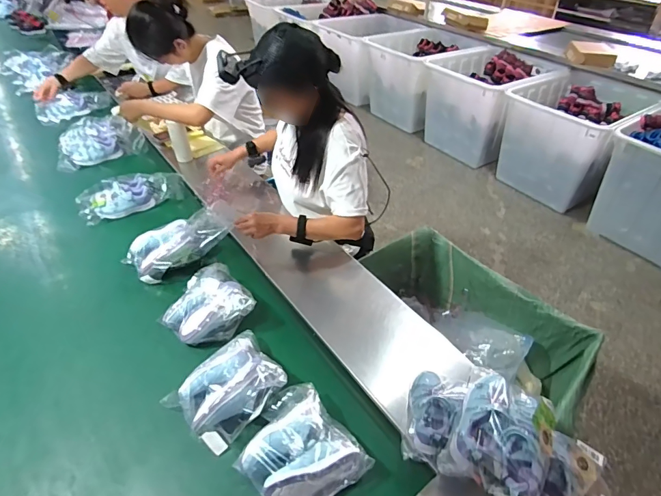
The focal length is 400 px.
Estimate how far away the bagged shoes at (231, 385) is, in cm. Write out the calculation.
Endpoints: (190, 429), (268, 356)
Physical span ≈ 23.0 cm
Apparent span = sqrt((268 - 190)^2 + (429 - 356)^2) = 107 px
Distance = focal length * physical span / apparent span = 400 * 23.0 / 107 = 86.0 cm
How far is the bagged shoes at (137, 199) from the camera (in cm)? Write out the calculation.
Endpoints: (79, 207), (183, 180)
Physical span ≈ 37.9 cm
Apparent span = sqrt((183 - 79)^2 + (207 - 180)^2) = 107 px
Distance = focal length * physical span / apparent span = 400 * 37.9 / 107 = 141.7 cm
